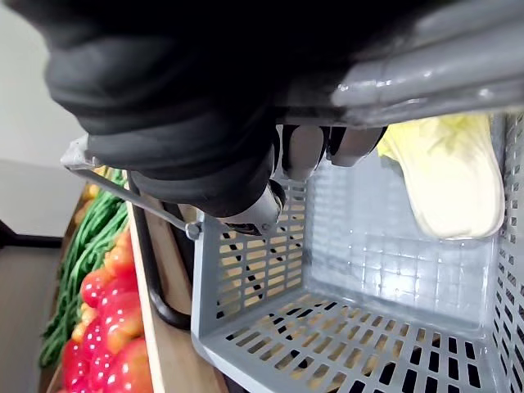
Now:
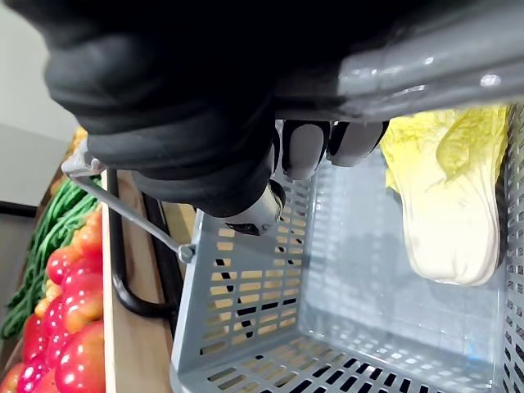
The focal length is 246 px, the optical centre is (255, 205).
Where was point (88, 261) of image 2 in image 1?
[122, 281]
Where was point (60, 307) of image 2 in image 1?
[98, 329]
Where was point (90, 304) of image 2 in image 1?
[129, 322]
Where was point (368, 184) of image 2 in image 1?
[397, 172]
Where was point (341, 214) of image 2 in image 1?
[371, 206]
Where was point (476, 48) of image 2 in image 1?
on the gripper
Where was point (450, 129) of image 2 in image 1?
hidden
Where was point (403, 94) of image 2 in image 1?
on the gripper
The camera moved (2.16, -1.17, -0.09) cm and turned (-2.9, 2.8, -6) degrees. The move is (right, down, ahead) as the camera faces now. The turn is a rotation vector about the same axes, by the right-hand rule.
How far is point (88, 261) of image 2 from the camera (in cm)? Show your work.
Same point in image 1: (122, 281)
Lens distortion: small
With the camera's turn undone = (122, 281) rotated by (2.9, -2.8, 6) degrees = (101, 254)
Shift in x = 101 - 88 = 13 px
Pixels from centre = 101 - 255 = -154 px
Depth = (focal length * move right - pixels from centre * move ahead) / shift = (246 * 2.16 - (-154) * (-0.09)) / 13 = (531.36 - 13.86) / 13 = 517.5 / 13 = 39.8 cm
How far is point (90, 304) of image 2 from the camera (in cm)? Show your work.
Same point in image 1: (129, 322)
Lens distortion: small
With the camera's turn undone = (129, 322) rotated by (2.9, -2.8, 6) degrees = (105, 296)
Shift in x = 105 - 90 = 15 px
Pixels from centre = 105 - 255 = -150 px
Depth = (focal length * move right - pixels from centre * move ahead) / shift = (246 * 2.16 - (-150) * (-0.09)) / 15 = (531.36 - 13.5) / 15 = 517.86 / 15 = 34.5 cm
